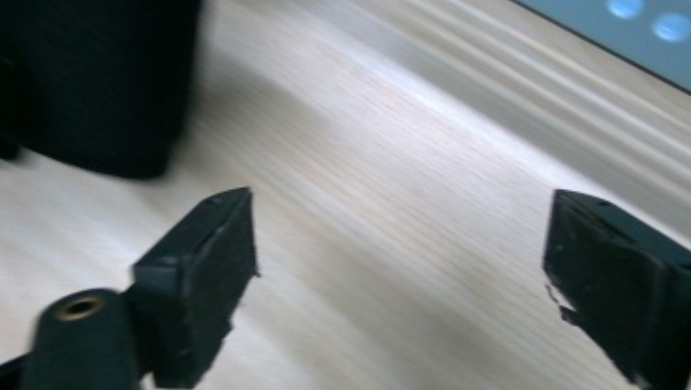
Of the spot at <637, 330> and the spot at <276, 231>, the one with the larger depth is the spot at <276, 231>.
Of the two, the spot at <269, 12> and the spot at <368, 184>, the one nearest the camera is the spot at <368, 184>.
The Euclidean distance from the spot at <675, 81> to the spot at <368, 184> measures 108 millimetres.
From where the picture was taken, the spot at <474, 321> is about 122 millimetres away.
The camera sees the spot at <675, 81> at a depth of 130 millimetres.
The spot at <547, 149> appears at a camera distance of 133 millimetres.
